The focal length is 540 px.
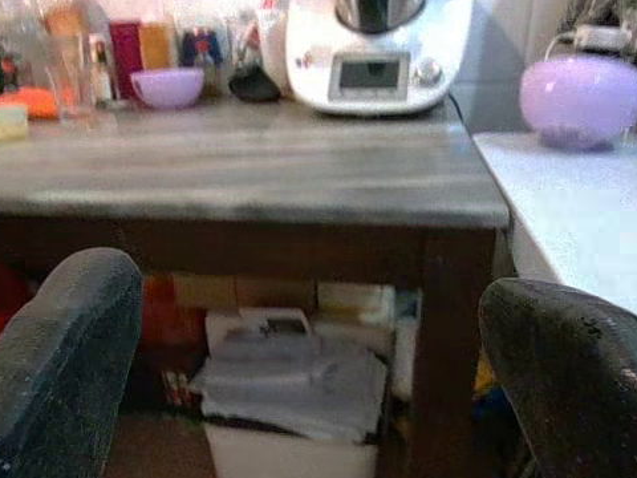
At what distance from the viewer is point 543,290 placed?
0.092 meters

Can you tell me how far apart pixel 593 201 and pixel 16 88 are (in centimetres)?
106.4

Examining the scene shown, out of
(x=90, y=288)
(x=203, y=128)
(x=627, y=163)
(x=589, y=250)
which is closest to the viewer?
(x=90, y=288)

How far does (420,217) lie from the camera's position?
0.483 metres

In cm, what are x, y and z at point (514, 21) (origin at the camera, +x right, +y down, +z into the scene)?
(36.4, -40.5, 104.3)

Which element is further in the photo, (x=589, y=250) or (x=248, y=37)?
(x=248, y=37)

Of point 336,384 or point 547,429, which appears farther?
point 336,384

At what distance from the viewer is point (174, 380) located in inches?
47.74

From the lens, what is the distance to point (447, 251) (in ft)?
1.639

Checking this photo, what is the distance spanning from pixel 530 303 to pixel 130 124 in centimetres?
86.9

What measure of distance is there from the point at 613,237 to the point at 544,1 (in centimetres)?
77.2

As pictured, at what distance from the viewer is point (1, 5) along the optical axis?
3.608 ft

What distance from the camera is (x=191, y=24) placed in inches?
42.93

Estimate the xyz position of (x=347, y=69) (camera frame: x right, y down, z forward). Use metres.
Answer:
(0.043, -0.259, 0.842)

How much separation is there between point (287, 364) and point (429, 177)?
530 mm

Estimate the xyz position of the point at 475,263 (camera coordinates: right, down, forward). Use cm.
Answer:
(14.2, 2.3, 50.1)

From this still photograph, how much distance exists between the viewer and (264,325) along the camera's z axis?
105.9cm

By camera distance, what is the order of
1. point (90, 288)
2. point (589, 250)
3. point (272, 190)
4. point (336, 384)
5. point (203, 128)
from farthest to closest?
point (336, 384), point (203, 128), point (272, 190), point (589, 250), point (90, 288)

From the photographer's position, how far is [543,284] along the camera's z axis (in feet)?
0.312

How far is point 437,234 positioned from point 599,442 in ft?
1.400

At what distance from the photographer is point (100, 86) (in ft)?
3.454

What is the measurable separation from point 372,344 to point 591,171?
1.878ft

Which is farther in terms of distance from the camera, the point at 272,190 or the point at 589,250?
the point at 272,190
